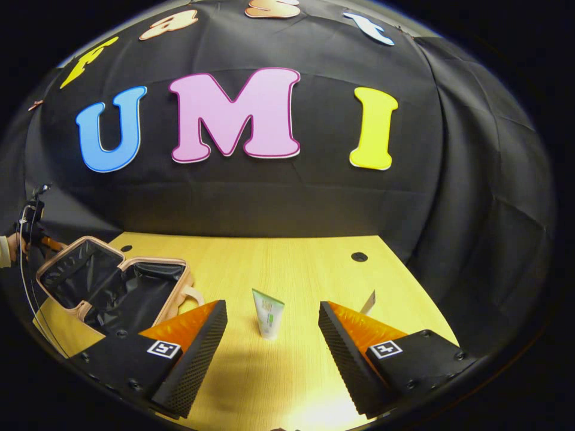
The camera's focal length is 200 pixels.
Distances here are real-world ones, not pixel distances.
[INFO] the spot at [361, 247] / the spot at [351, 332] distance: 0.592 meters
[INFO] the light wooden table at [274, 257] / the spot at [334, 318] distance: 0.479 meters
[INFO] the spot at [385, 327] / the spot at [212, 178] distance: 0.545 meters
